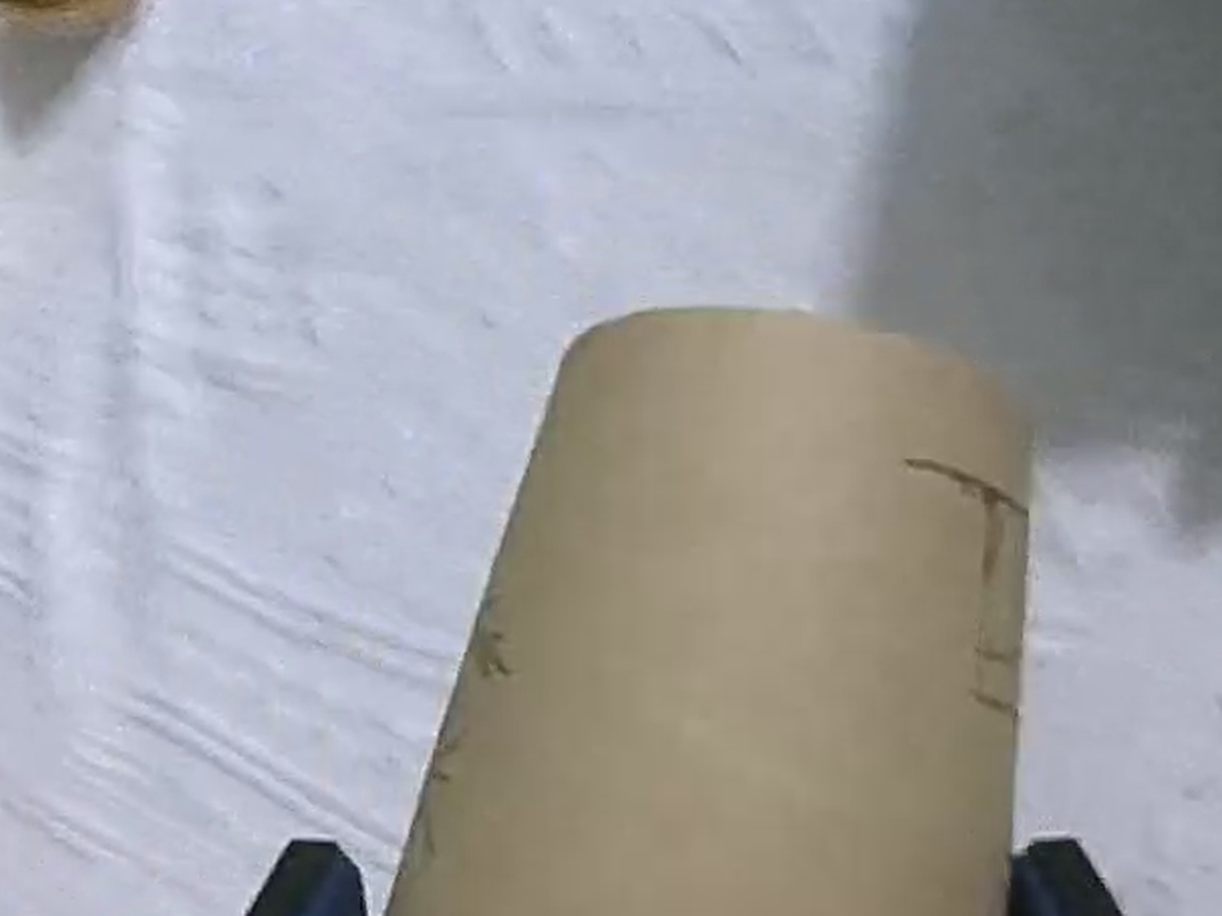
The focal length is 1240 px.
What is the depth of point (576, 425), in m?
0.12
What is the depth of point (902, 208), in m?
0.18
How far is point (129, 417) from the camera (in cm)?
26.4
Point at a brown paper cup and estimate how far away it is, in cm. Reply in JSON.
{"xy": [713, 784], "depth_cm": 9.9}
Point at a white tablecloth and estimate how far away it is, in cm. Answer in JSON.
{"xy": [613, 19], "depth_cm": 22.0}
